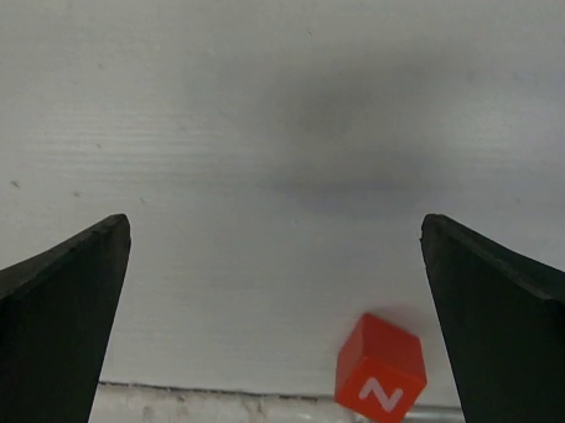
Must the jaws be moved left so they line up with the red cube at pixel [381, 385]?
1) Yes 2) No

2) No

